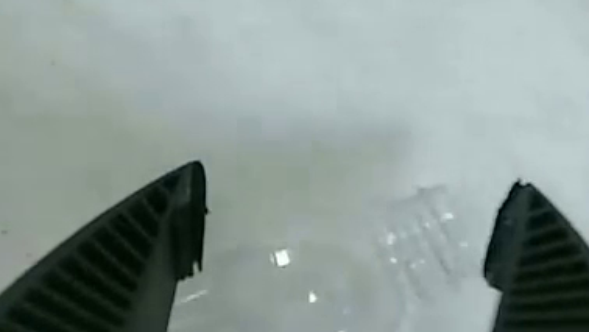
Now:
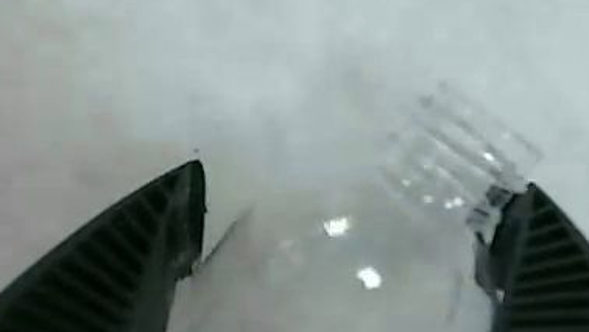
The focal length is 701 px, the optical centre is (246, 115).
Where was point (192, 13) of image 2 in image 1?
[124, 64]
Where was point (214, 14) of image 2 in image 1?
[143, 62]
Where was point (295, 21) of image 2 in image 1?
[217, 54]
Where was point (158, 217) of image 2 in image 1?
on the gripper
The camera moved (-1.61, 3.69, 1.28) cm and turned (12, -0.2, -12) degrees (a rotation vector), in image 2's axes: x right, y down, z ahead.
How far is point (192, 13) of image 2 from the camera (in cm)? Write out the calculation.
Match in image 1: (124, 64)
Lens distortion: small
Without the rotation = (124, 64) rotated by (-12, 0.2, 12) degrees = (124, 186)
Parallax in y = 186 - 13 = 173 px
Pixels from centre = 186 - 115 = 71 px
Depth = (focal length × move down - pixels from centre × move ahead) / parallax = (701 × 3.69 - 71 × 1.28) / 173 = (2586.69 - 90.88) / 173 = 2495.81 / 173 = 14.4 cm
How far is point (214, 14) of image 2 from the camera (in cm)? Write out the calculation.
Match in image 1: (143, 62)
Lens distortion: small
Without the rotation = (143, 62) rotated by (-12, 0.2, 12) degrees = (143, 188)
Parallax in y = 188 - 14 = 174 px
Pixels from centre = 188 - 115 = 73 px
Depth = (focal length × move down - pixels from centre × move ahead) / parallax = (701 × 3.69 - 73 × 1.28) / 174 = (2586.69 - 93.44) / 174 = 2493.25 / 174 = 14.3 cm
